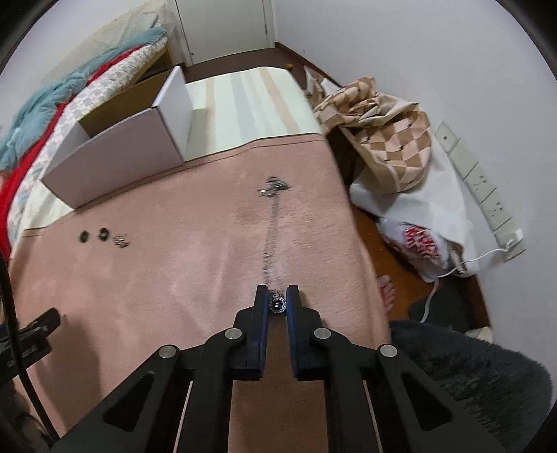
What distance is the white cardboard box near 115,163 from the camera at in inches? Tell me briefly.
About 6.1 inches from the camera.
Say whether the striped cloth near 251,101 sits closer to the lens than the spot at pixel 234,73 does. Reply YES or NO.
YES
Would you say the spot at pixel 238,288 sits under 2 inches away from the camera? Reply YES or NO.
NO
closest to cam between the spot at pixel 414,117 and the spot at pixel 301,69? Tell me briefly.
Pretty sure it's the spot at pixel 414,117.
